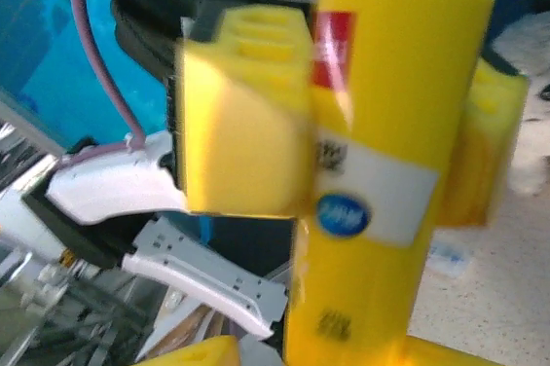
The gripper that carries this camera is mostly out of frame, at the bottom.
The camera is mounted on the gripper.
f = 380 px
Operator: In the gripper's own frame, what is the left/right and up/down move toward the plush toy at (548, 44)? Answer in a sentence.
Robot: The sideways and vertical offset from the gripper's axis to the plush toy at (548, 44) is 24.4cm to the right and 5.7cm up.
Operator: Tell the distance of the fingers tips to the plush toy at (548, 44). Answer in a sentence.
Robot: From the end effector fingertips to the plush toy it is 43.3cm.
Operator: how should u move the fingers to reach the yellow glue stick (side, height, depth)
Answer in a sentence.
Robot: Along the gripper's own axes, the yellow glue stick is offset from the fingertips by 1.0cm to the right, 7.1cm up and 1.6cm back.
